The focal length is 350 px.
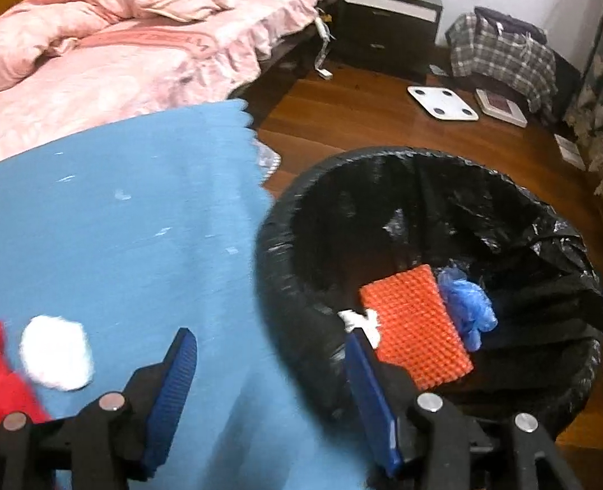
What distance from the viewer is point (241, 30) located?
933mm

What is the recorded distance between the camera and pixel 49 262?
267 mm

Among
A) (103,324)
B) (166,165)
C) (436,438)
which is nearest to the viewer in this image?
(436,438)

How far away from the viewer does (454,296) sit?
36.2 cm

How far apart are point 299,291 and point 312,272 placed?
0.091 m

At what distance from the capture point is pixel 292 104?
4.594ft

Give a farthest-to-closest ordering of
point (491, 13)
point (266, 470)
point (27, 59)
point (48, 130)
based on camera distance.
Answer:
point (491, 13), point (27, 59), point (48, 130), point (266, 470)

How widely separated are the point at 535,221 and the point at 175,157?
16.59 inches

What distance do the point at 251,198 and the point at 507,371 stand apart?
0.306m

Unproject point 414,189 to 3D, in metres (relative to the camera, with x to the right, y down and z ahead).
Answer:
(0.137, -0.067, 0.399)

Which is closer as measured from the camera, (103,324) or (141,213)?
(103,324)

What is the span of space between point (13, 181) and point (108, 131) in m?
0.154

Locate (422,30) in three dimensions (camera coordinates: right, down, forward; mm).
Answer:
(623, -1060, 1399)

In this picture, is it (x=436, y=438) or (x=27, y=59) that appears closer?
(x=436, y=438)

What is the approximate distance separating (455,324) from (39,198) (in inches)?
20.02

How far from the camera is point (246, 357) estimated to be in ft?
0.760

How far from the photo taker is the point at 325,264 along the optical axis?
14.25 inches

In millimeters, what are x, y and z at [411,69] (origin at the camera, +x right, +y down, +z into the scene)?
(601, -926, 1600)

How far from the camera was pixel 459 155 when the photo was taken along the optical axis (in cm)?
126.9

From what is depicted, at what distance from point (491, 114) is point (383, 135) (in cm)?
73.3

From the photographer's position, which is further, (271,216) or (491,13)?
(491,13)

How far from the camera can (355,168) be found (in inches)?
14.23

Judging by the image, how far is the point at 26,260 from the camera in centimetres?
26.6
